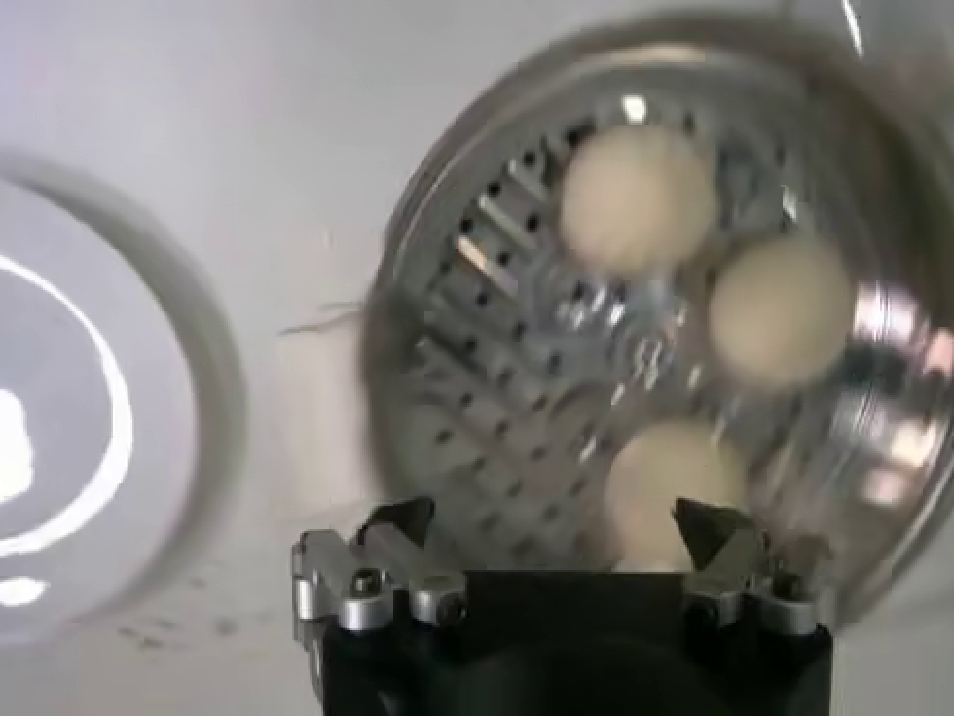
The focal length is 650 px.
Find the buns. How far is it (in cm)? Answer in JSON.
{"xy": [641, 199], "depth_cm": 29.4}
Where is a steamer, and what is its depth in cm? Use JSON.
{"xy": [499, 331], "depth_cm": 33.7}
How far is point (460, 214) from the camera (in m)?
0.320
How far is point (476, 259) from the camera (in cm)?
32.7
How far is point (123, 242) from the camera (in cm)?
42.9
